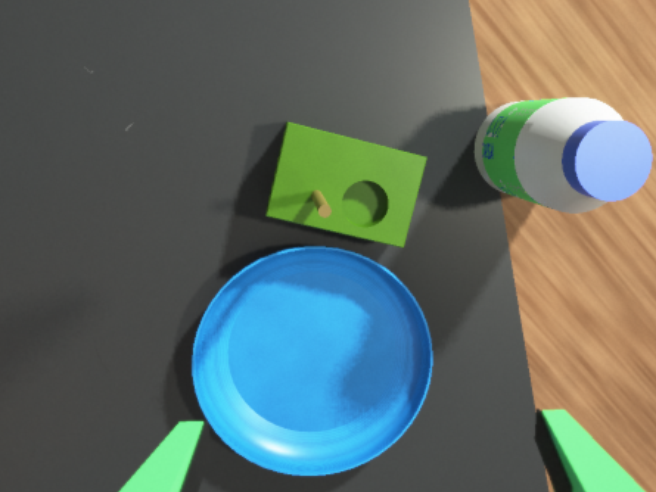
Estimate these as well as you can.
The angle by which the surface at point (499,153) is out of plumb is 0 deg.
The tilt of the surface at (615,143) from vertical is 90 deg.
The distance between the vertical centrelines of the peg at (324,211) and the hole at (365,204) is 0.02 m.
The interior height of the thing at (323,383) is 0.02 m.
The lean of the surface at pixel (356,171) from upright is 90 deg.
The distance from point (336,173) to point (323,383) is 0.12 m.
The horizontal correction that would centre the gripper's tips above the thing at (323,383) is 0.06 m.
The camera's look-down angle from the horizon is 79 deg.
